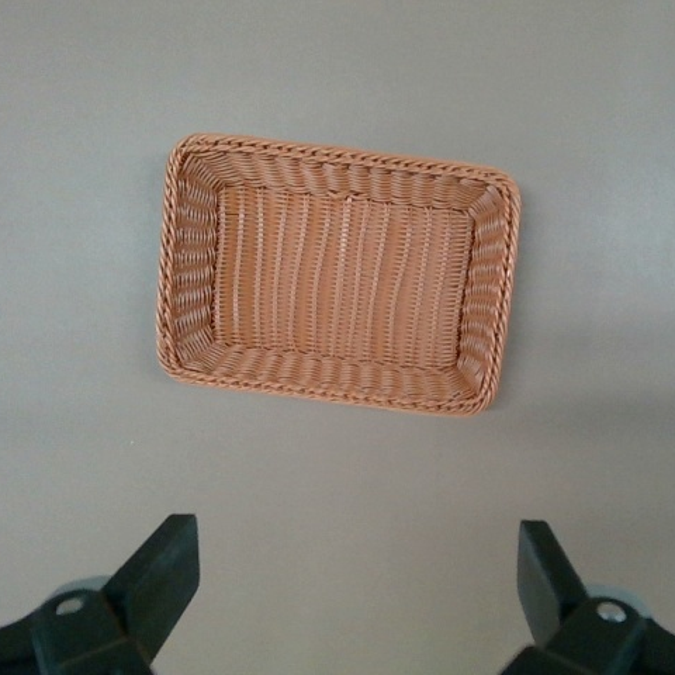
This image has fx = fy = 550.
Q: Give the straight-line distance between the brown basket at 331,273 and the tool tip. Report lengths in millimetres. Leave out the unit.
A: 450
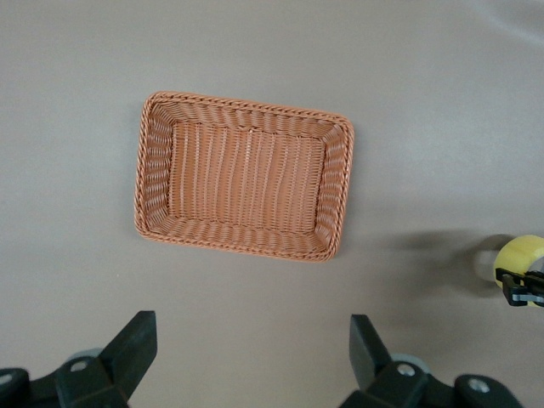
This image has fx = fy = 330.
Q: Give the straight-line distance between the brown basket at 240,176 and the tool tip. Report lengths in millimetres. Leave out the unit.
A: 446
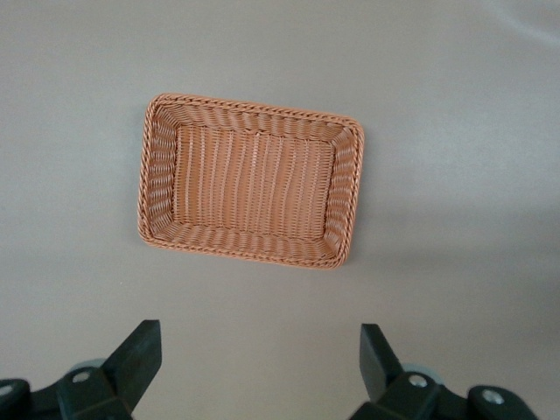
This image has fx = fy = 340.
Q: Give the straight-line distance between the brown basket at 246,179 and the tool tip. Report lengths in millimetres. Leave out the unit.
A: 447
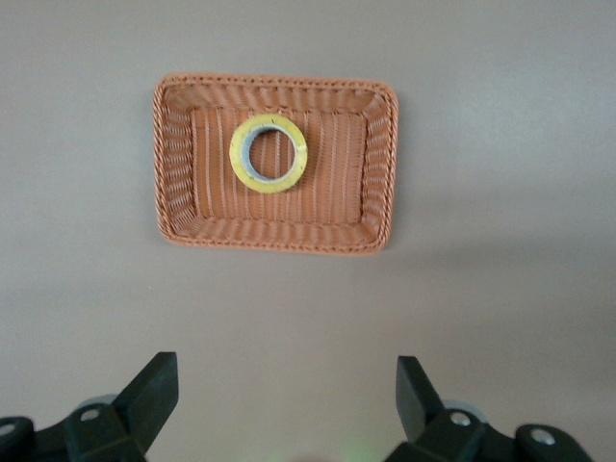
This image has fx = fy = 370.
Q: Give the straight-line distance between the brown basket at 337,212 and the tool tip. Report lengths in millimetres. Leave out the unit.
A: 449
